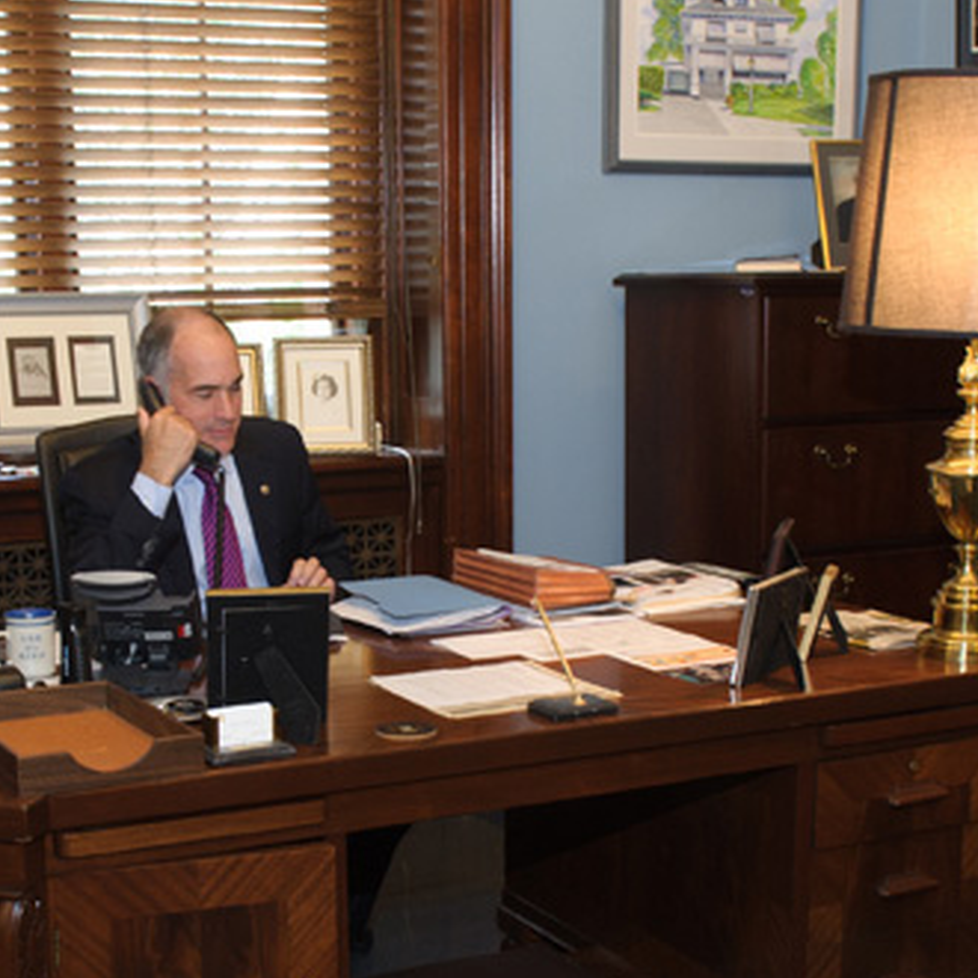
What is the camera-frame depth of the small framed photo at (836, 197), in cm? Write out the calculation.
Opposite edges: (836, 138), (836, 271)
Actual size parallel to the image plane ≈ 32.9 cm
Size in pixels = 271 - 138 = 133 px
Focal length ≈ 2000 px
Depth = focal length · actual size / size in pixels = 2000 · 32.9 / 133 = 494.7 cm
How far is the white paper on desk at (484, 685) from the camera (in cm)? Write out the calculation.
Opposite edges: (372, 679), (572, 687)
Actual size parallel to the image plane ≈ 28.6 cm
Size in pixels = √((572 - 372)² + (687 - 679)²) = 200 px
Depth = focal length · actual size / size in pixels = 2000 · 28.6 / 200 = 286.0 cm
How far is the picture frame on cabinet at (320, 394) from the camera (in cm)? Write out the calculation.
Opposite edges: (326, 336), (326, 452)
Actual size parallel to the image plane ≈ 27.4 cm
Size in pixels = 452 - 336 = 116 px
Depth = focal length · actual size / size in pixels = 2000 · 27.4 / 116 = 472.4 cm
